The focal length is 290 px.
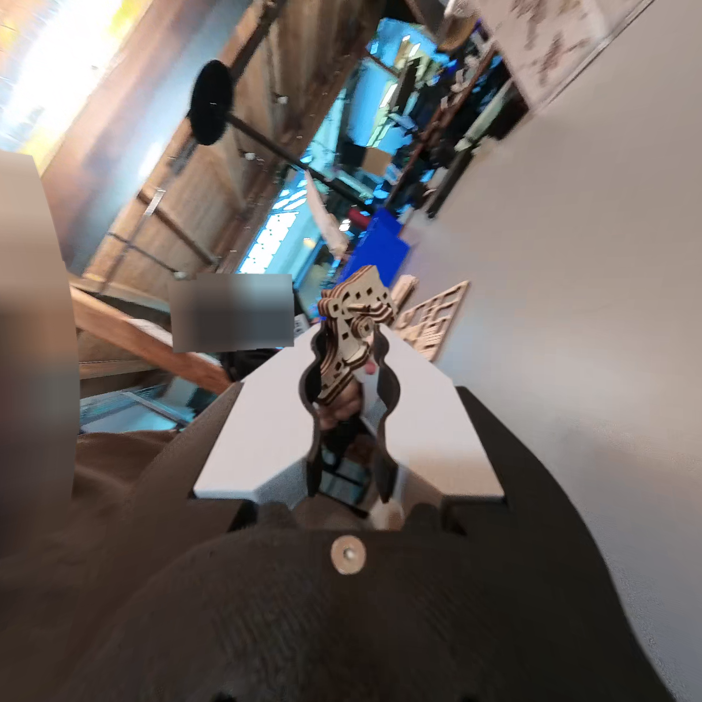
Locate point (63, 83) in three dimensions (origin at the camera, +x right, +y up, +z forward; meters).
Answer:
(-1.699, 1.584, 1.742)

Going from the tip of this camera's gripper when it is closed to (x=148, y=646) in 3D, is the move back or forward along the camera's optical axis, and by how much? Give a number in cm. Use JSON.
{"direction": "back", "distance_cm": 11.2}

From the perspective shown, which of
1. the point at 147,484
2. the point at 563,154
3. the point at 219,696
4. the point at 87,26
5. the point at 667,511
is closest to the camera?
the point at 219,696

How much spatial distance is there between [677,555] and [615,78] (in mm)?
332

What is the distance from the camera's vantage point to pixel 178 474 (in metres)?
0.067

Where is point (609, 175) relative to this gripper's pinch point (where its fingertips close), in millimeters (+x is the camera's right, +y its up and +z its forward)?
(158, 93, 27)

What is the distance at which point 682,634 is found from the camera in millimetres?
72

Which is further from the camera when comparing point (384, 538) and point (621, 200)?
point (621, 200)

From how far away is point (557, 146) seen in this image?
0.264 metres

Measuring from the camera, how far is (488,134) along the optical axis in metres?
0.446

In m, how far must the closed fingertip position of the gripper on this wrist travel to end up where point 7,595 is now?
0.269

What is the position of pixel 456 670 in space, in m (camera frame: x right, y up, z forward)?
(0.014, -0.042, 0.039)

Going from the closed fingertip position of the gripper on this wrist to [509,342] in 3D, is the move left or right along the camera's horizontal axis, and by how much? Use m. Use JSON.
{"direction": "right", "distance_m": 0.101}

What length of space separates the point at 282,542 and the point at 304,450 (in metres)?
0.023

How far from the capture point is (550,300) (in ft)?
0.570

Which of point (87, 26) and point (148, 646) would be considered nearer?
point (148, 646)

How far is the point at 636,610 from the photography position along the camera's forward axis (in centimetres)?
8.1

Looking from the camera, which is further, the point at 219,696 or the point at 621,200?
the point at 621,200

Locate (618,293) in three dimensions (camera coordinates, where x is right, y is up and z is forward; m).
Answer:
(0.122, 0.027, 0.135)

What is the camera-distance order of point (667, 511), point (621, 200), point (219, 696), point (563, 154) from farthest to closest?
point (563, 154) → point (621, 200) → point (667, 511) → point (219, 696)

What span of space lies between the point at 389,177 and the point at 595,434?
330.3 cm

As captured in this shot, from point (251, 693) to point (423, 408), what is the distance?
6.4 cm

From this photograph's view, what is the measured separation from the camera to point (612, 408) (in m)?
0.112

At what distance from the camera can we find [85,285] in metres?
3.191

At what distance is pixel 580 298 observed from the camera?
6.02 inches

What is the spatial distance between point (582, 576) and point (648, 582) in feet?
0.190

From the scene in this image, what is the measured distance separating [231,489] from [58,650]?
0.713 feet
